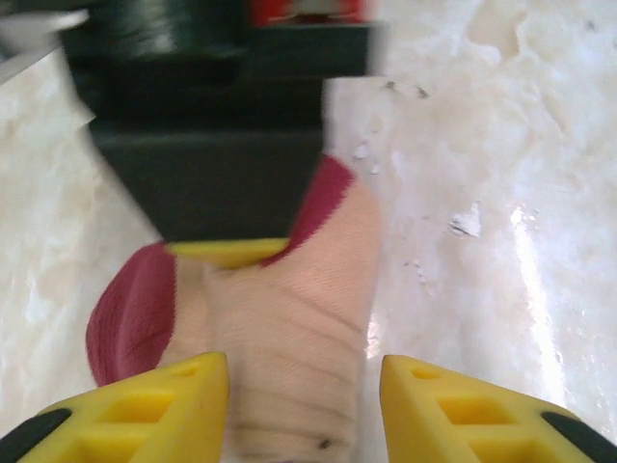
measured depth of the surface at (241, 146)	8.6cm
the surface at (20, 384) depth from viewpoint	16.8cm
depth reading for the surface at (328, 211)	12.0cm
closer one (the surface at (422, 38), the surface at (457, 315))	the surface at (457, 315)
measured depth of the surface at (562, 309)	14.0cm
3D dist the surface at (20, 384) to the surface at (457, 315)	19.1cm
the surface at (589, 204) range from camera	15.2cm
